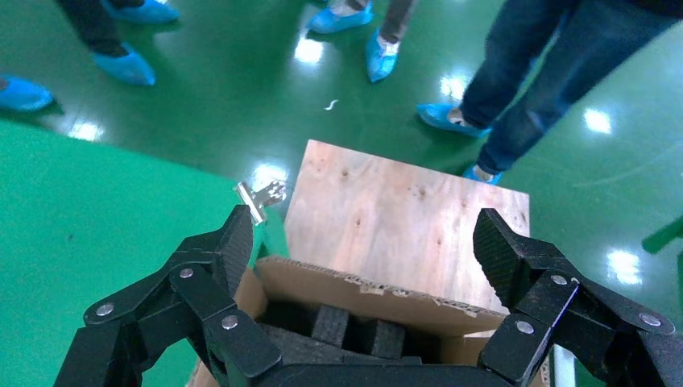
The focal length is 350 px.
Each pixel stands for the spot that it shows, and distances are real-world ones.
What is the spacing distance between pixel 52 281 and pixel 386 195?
73.0 centimetres

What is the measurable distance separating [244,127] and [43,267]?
83.3cm

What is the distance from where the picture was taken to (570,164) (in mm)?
1331

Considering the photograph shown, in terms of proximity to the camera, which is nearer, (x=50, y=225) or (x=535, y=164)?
(x=50, y=225)

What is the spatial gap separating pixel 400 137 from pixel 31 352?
1132mm

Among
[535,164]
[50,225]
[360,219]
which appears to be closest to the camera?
[50,225]

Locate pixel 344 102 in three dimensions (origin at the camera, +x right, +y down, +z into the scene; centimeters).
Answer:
(0.2, -35.7, 132.8)

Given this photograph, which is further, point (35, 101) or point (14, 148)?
point (35, 101)

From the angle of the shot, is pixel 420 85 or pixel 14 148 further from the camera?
pixel 420 85

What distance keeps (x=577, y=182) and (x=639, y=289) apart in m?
0.413

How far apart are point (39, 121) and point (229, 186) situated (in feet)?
3.653

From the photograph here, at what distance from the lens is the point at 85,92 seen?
1.264 meters

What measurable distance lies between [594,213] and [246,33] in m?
1.490

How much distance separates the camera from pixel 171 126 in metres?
1.236

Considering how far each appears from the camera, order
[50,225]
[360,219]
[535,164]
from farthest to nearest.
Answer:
[535,164] → [360,219] → [50,225]

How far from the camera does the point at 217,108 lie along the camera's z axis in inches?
50.23

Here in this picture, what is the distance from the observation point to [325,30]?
1.355 meters

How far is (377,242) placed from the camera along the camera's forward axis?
929 millimetres

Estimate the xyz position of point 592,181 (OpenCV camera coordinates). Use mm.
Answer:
(937, -59, 1312)

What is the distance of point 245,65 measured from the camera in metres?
1.345

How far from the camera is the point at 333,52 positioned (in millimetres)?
1398

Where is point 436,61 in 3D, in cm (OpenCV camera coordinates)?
(38.1, -56.0, 144.6)

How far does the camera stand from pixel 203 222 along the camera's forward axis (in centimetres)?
53.7
